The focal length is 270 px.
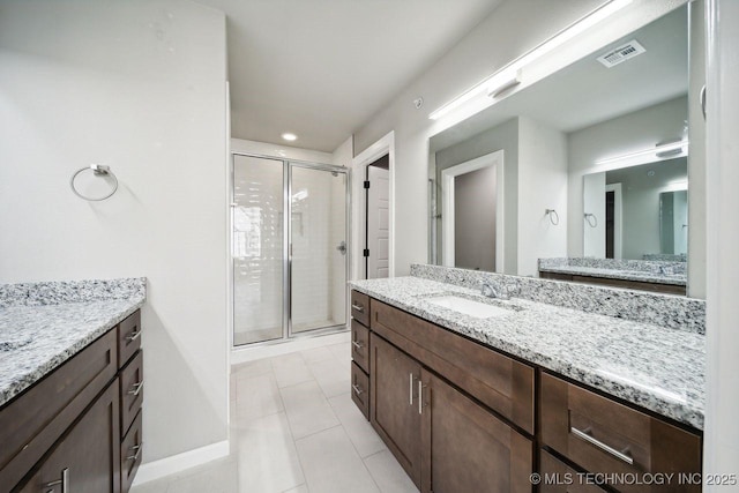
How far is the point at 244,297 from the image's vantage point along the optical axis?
2988 mm

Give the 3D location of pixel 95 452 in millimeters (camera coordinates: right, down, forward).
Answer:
(-901, 675, 881)

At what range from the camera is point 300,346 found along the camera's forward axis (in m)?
2.96

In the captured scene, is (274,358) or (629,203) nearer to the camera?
(629,203)

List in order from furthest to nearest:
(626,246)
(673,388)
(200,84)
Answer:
(200,84)
(626,246)
(673,388)

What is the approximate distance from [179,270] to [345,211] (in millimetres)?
2146

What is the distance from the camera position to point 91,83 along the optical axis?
4.19 ft

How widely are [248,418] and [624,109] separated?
8.43 ft

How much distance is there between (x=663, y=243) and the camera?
98 cm

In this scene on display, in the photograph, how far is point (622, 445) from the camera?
0.54m

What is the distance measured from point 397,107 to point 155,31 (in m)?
1.64

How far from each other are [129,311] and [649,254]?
210cm

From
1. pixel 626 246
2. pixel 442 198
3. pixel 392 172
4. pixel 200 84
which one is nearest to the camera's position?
pixel 626 246

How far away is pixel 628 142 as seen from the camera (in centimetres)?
109

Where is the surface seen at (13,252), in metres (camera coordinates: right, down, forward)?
(-1.57, 0.03, 1.19)

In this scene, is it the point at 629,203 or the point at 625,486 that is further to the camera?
the point at 629,203

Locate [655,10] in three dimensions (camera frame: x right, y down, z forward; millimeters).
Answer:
(991, -817, 931)

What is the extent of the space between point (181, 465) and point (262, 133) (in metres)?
2.99

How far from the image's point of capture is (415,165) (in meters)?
2.13

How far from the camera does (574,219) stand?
124cm

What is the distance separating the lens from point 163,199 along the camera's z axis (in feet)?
4.52

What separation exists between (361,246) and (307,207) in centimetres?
84

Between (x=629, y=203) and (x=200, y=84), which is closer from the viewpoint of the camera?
(x=629, y=203)
